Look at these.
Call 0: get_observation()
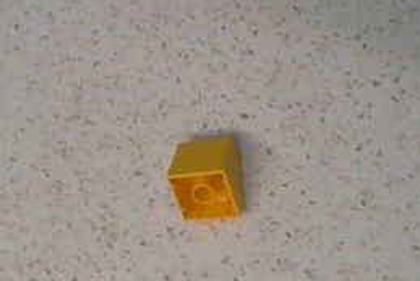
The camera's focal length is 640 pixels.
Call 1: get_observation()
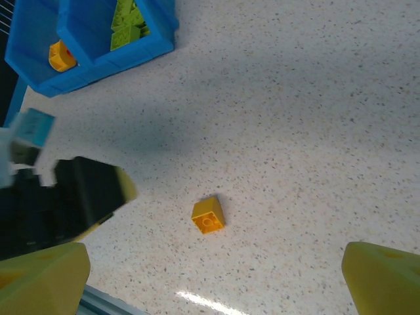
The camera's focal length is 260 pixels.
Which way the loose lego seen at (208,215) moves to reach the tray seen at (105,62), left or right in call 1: left.
